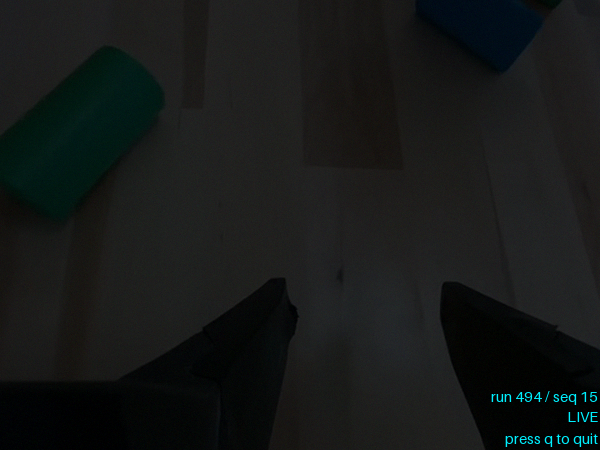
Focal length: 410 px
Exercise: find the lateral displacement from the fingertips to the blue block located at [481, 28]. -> The left-right offset of the blue block located at [481, 28] with respect to the end effector is 6.4 cm to the right.
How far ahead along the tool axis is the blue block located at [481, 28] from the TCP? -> The along-axis distance from the fingertips to the blue block located at [481, 28] works out to 12.6 cm.
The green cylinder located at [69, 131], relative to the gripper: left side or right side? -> To grasp the green cylinder located at [69, 131], the jaws have to slide left.
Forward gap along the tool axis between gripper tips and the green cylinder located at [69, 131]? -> Counting only the direction the gripper points, the green cylinder located at [69, 131] is ahead of the jaw tips by 4.2 cm.
